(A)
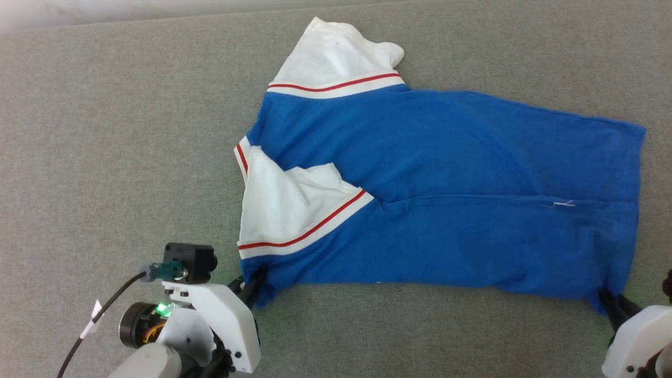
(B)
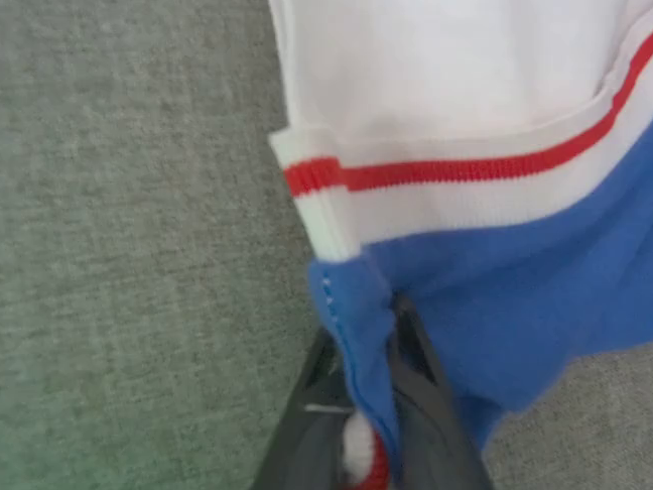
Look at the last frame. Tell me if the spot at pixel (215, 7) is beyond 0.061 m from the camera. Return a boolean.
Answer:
True
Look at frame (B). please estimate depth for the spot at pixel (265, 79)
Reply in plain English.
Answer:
It's 0.103 m away.
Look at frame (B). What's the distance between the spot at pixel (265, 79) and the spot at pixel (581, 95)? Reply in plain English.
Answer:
It's about 0.069 m.
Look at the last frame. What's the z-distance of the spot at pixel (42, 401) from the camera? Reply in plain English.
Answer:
Approximately 0.089 m.
